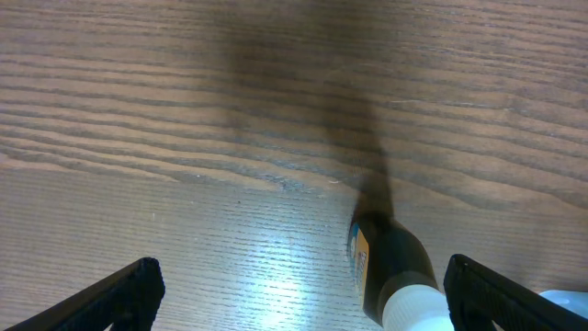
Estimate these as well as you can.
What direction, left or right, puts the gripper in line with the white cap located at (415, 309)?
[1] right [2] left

1

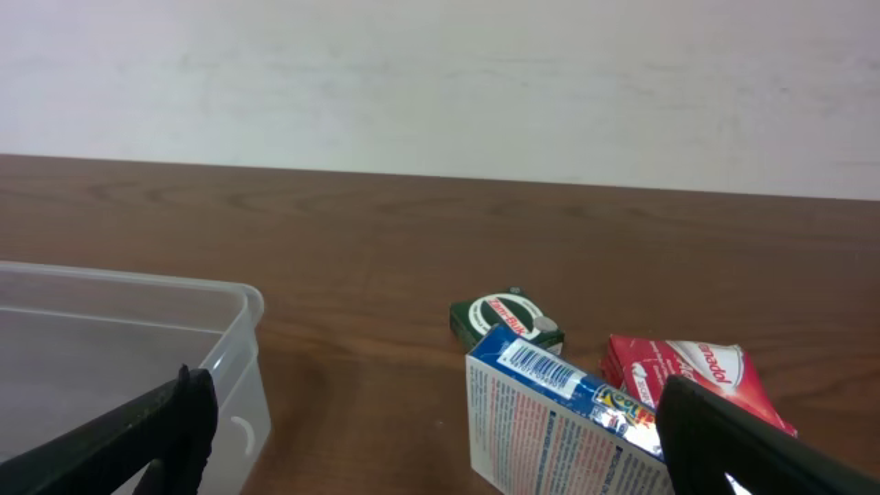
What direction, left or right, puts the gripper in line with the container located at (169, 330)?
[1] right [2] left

2

